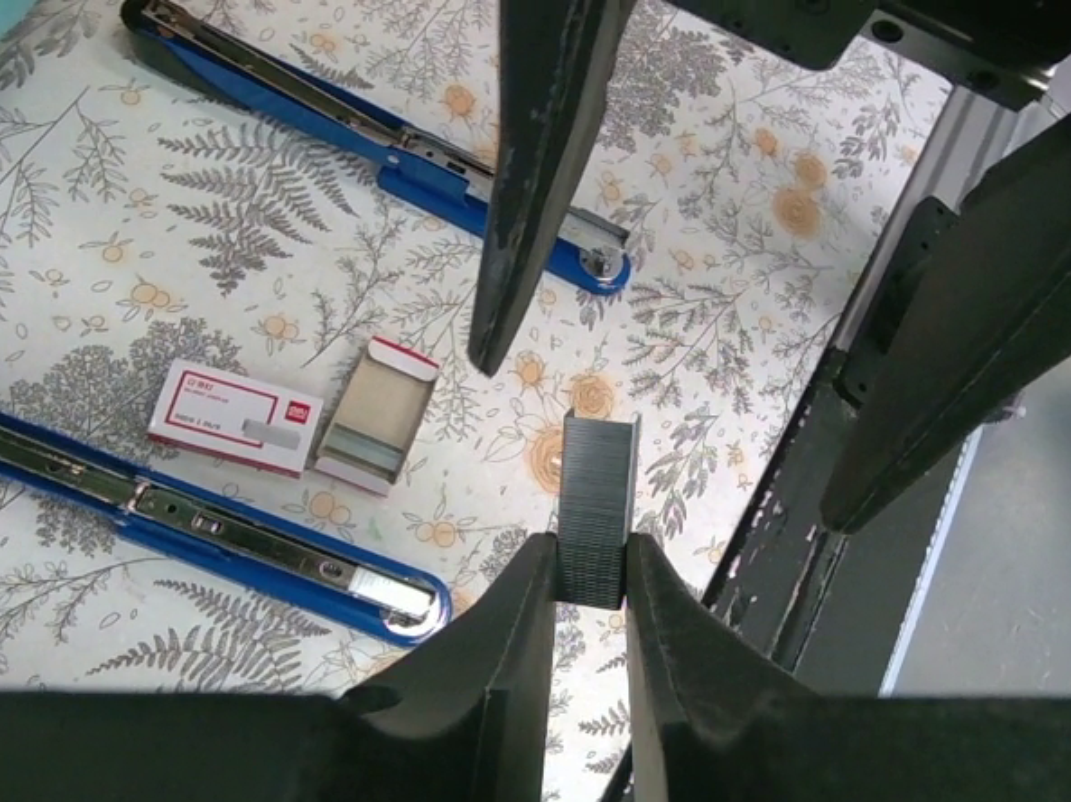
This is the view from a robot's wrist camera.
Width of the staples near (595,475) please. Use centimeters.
about 1.3 cm
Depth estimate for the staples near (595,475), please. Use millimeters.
about 136 mm
